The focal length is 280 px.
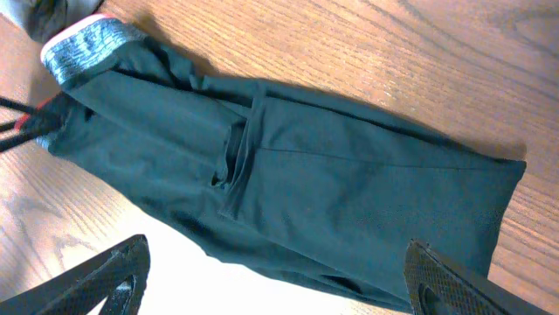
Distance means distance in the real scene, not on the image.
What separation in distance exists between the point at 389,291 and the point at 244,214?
15.0 cm

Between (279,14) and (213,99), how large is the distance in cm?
12.0

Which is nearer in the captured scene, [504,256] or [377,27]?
[504,256]

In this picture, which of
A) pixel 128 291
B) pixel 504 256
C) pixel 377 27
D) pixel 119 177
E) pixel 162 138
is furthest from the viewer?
pixel 119 177

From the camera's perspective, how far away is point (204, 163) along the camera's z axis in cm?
30.0

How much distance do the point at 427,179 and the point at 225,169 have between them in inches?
7.59

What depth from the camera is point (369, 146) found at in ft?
0.890

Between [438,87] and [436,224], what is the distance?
128 millimetres

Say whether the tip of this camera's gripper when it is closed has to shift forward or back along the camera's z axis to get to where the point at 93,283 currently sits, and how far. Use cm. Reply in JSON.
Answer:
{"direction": "back", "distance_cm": 2.7}

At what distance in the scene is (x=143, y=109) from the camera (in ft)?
1.003

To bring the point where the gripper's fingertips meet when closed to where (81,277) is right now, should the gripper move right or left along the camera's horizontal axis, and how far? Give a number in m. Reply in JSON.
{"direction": "left", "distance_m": 0.046}

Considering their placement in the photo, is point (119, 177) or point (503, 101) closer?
point (503, 101)

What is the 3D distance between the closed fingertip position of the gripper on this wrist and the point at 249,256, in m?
0.201

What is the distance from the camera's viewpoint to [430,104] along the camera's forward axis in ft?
0.882

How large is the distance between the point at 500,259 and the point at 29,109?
1.570ft

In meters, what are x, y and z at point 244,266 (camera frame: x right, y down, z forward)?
(-0.032, 0.112, 0.288)

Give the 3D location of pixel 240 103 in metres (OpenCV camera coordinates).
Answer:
(-0.040, -0.058, 0.311)

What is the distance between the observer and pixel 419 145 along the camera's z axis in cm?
26.2

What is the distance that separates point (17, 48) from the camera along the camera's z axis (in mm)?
416

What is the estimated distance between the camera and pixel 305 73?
302mm

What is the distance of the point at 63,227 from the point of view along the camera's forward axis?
37.2 cm

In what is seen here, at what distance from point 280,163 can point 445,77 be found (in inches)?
6.99

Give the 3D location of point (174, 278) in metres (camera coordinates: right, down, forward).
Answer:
(-0.118, 0.141, 0.325)

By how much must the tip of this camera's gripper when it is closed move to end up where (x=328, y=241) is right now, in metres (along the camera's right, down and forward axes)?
(0.049, 0.045, 0.171)

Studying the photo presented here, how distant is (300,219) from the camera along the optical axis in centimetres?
27.4

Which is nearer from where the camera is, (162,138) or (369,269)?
(369,269)

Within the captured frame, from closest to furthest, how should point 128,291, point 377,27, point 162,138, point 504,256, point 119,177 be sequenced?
point 128,291 < point 504,256 < point 377,27 < point 162,138 < point 119,177
